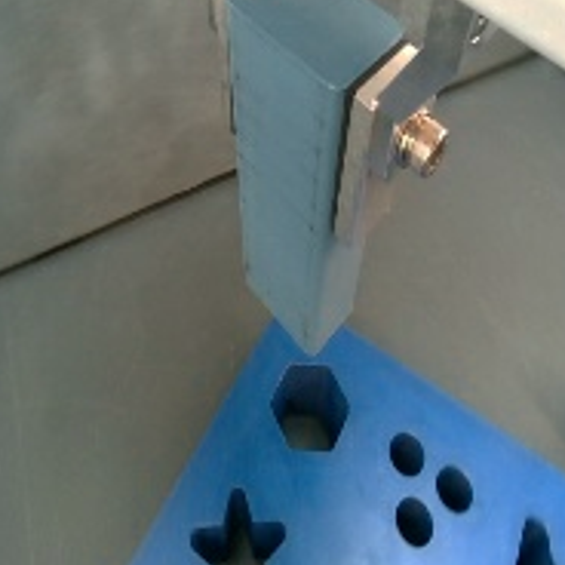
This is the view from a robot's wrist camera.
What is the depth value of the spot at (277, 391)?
281 millimeters.
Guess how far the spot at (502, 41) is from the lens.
515 millimeters.
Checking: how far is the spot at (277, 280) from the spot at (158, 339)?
197 millimeters.
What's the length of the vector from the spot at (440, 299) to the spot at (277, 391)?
160 millimeters.
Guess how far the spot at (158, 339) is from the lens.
347 millimeters.
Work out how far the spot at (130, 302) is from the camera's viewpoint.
361 millimeters.
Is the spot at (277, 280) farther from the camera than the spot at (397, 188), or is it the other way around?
The spot at (397, 188).
